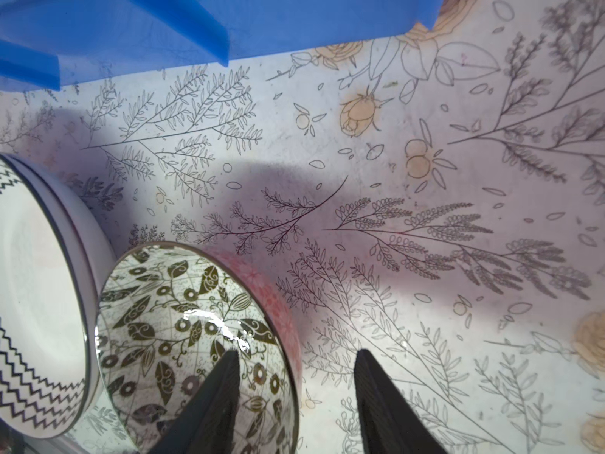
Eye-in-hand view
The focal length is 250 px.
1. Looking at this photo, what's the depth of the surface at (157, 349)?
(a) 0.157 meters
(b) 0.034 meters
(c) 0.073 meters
a
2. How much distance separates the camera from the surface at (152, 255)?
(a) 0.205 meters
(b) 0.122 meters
b
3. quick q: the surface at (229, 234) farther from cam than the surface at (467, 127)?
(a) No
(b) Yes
b
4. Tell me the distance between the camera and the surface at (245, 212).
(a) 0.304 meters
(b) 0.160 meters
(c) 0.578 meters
b
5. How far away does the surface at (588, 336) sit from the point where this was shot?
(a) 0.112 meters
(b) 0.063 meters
a
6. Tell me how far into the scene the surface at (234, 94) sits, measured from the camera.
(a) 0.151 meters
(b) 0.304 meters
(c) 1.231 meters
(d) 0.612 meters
a
